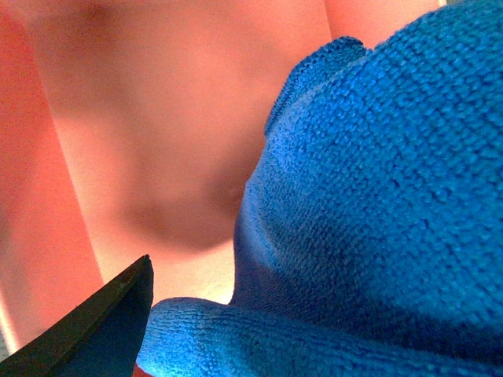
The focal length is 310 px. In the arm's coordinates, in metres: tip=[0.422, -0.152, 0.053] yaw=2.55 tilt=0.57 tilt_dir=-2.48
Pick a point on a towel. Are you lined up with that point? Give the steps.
Towel: at (377, 195)
Going straight down, the gripper lands at: (276, 262)
Error right in the picture ≈ 0.009 m
Error up in the picture ≈ 0.021 m
Picture right, in the arm's axes = (cos(yaw), sin(yaw)) = (cos(2.55), sin(2.55)) = (-0.830, 0.558)
Picture up, in the arm's axes = (-sin(yaw), cos(yaw)) = (-0.558, -0.830)
Move = error right * picture right + error up * picture up = 0.009 * (-0.830, 0.558) + 0.021 * (-0.558, -0.830) = (-0.019, -0.012) m
Target = tip + move = (0.422, -0.152) + (-0.019, -0.012) = (0.403, -0.164) m
Distance to move = sqrt((-0.019)^2 + (-0.012)^2) = 0.022 m
Lined up (within 0.02 m)? 0.022 >= 0.02, so no
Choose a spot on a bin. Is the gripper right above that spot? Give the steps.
Bin: at (156, 117)
Going straight down, the gripper lands at: (276, 262)
Error right in the picture ≈ -0.052 m
Error up in the picture ≈ 0.077 m
Picture right, in the arm's axes = (cos(yaw), sin(yaw)) = (cos(2.55), sin(2.55)) = (-0.830, 0.558)
Picture up, in the arm's axes = (-sin(yaw), cos(yaw)) = (-0.558, -0.830)
Move = error right * picture right + error up * picture up = -0.052 * (-0.830, 0.558) + 0.077 * (-0.558, -0.830) = (0.000, -0.093) m
Target = tip + move = (0.422, -0.152) + (0.000, -0.093) = (0.422, -0.245) m
Distance to move = sqrt(0.000^2 + (-0.093)^2) = 0.093 m
Lined up (within 0.02 m)? 0.093 >= 0.02, so no
